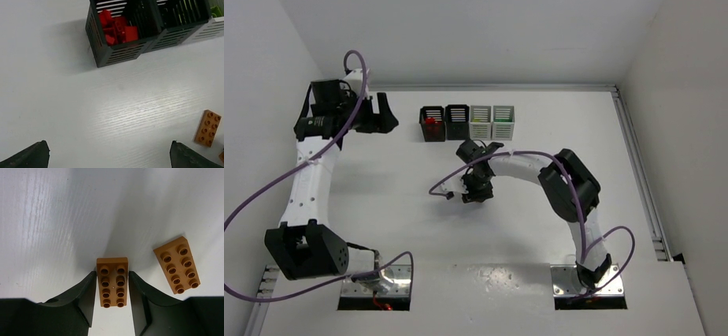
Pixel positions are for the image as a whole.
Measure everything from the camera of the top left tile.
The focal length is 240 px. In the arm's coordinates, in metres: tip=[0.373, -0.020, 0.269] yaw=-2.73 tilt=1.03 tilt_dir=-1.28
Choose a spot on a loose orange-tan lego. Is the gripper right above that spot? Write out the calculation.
Loose orange-tan lego: pixel (208, 128)
Spot straight below the gripper: (84, 150)
Gap right in the picture ≈ 0.225 m
Gap up in the picture ≈ 0.039 m
Picture right, in the arm's axes = (cos(yaw), sin(yaw)) = (cos(-2.73), sin(-2.73)) = (-0.916, -0.400)
Picture up, in the arm's axes = (-sin(yaw), cos(yaw)) = (0.400, -0.916)
Move = gap right × picture right + gap up × picture up = 0.225 × (-0.916, -0.400) + 0.039 × (0.400, -0.916) = (-0.191, -0.126) m
Target = tip + move = (0.373, -0.020) + (-0.191, -0.126) = (0.182, -0.146) m
Distance to move = √((-0.191)² + (-0.126)²) = 0.229 m
Lined up (within 0.02 m)? 0.229 ≥ 0.02, so no
